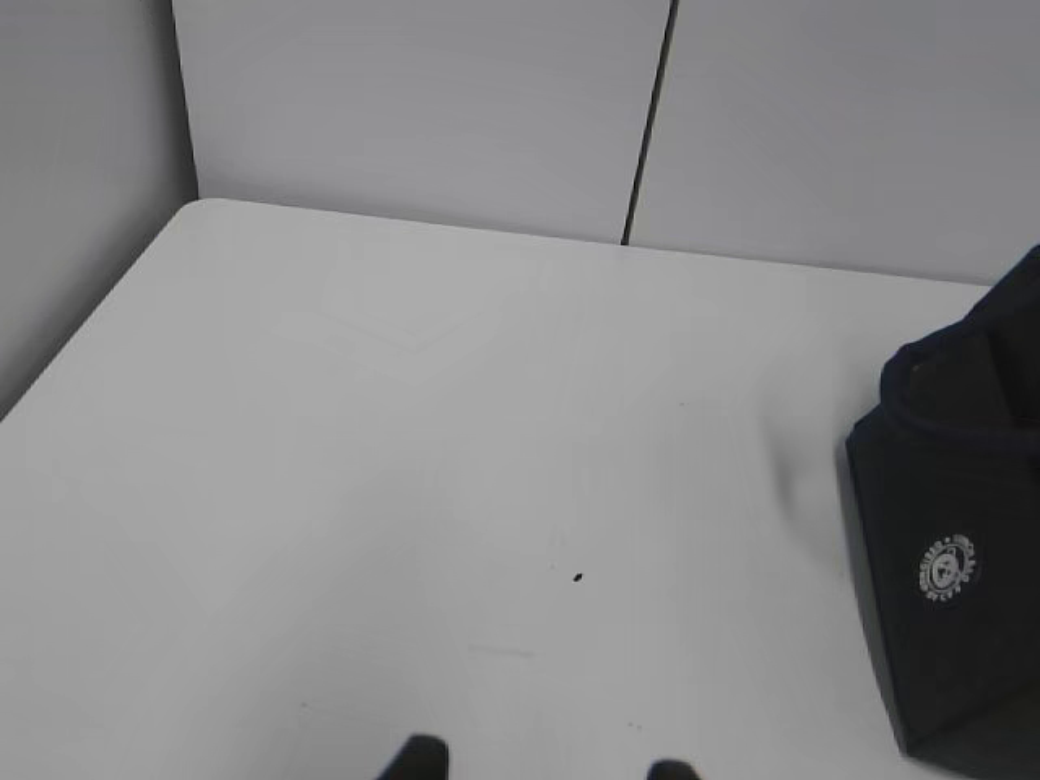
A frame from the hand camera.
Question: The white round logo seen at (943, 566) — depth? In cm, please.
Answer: Close to 33.6 centimeters.

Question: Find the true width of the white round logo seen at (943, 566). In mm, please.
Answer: I'd say 22 millimeters.

